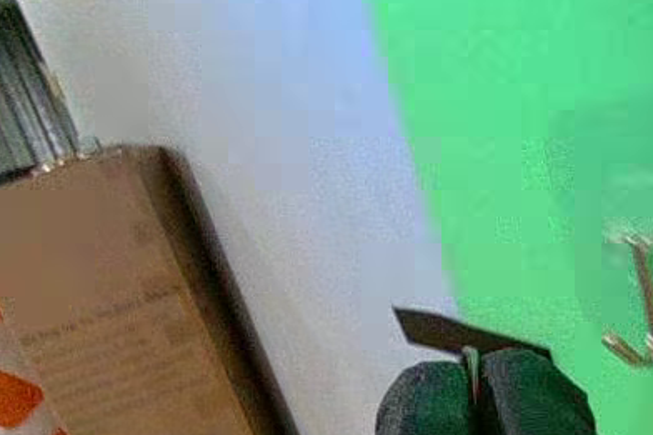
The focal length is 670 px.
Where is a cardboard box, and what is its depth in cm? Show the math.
Position in the image: (87, 252)
Edge pixels: (44, 389), (223, 321)
Apparent span = sqrt((223 - 44)^2 + (389 - 321)^2) = 191 px
Real span: about 18.2 cm
Depth = focal length * real span / apparent span = 670 * 18.2 / 191 = 63.8 cm
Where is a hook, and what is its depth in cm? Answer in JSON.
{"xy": [638, 244], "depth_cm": 13.0}
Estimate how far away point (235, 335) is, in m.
0.726
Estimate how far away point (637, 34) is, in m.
0.111
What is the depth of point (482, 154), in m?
0.173
